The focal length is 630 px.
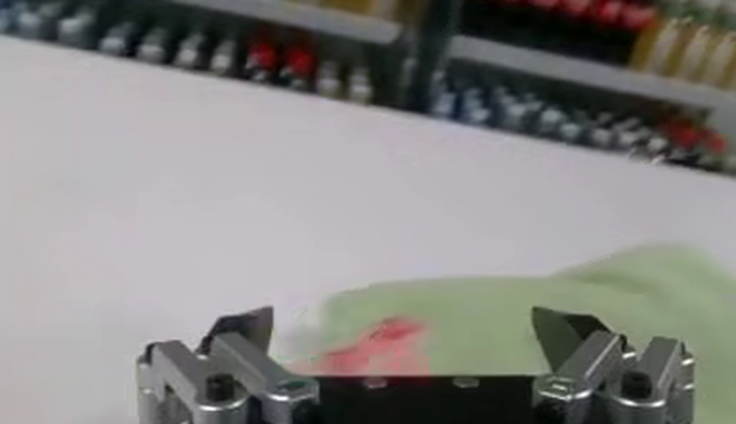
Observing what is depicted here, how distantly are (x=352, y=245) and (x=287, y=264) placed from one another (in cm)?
4.8

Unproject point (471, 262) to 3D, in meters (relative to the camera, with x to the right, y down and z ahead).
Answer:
(0.064, 0.031, 0.396)

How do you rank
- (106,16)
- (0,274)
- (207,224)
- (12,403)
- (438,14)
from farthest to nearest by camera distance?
1. (106,16)
2. (438,14)
3. (207,224)
4. (0,274)
5. (12,403)

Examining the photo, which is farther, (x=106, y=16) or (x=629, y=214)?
(x=106, y=16)

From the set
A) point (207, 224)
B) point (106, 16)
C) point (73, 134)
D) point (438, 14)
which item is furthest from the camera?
point (106, 16)

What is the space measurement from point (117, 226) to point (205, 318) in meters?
0.083

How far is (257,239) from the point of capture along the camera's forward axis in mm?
362

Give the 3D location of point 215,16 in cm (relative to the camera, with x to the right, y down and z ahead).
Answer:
(-35.1, -44.9, 141.9)

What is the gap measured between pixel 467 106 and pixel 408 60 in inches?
10.13

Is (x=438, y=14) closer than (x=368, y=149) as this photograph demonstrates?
No

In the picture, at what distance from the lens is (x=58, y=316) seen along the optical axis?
0.278 m

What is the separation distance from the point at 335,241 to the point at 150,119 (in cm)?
17.9

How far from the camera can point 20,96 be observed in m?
0.439

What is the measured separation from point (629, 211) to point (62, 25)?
111.0 cm

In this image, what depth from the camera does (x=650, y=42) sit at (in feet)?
4.379

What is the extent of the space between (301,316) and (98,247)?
0.361ft

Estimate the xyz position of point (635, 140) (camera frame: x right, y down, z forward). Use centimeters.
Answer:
(62.4, -16.7, 145.8)

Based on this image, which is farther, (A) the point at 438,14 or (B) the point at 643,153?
(B) the point at 643,153

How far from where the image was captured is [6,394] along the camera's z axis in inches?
9.44

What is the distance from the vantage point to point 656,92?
1.369 metres

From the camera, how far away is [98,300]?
0.292m

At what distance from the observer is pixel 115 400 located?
0.250 m

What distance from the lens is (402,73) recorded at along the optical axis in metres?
1.210
